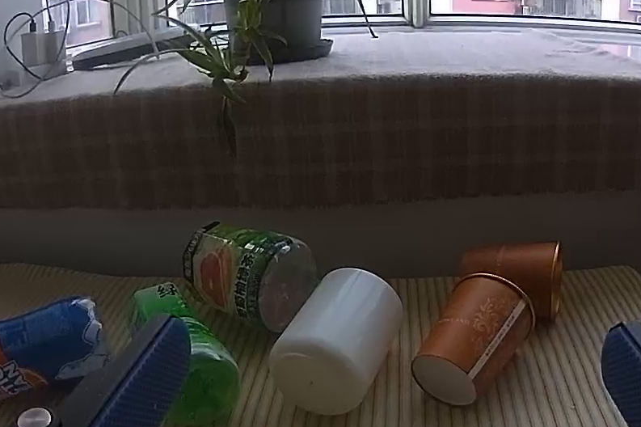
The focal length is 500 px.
In this picture, the orange paper cup located at (474, 346) is positioned, with respect to the white cup located at (336, 342), to the right.
If the white cup located at (336, 342) were picked up and set down at the blue-orange Fanta cup located at (33, 350), it would have traveled across the image to the left.
